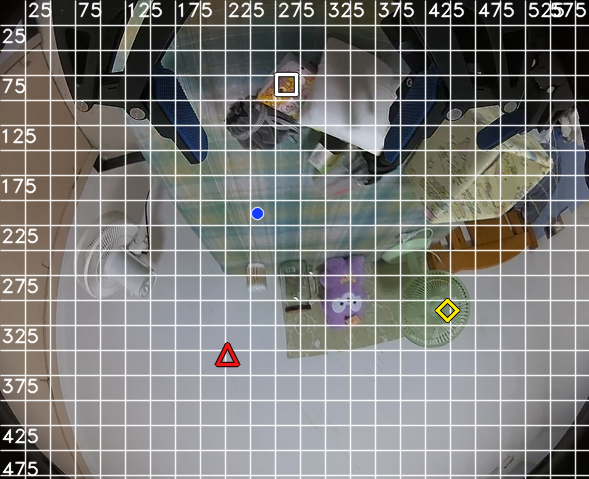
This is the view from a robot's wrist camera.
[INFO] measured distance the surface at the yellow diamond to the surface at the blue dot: 53 centimeters
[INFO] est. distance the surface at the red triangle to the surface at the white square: 70 centimeters
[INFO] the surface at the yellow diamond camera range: 47 centimeters
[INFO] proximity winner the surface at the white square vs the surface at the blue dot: the surface at the white square
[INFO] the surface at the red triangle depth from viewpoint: 60 centimeters
